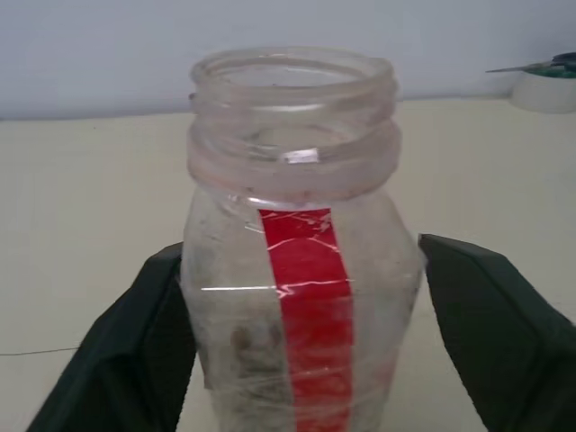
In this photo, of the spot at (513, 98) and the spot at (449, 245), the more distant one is the spot at (513, 98).
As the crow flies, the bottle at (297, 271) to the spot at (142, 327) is 3.0cm.
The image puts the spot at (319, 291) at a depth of 6.9cm.
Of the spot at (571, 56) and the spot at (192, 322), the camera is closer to the spot at (192, 322).
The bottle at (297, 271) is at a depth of 7.0cm.
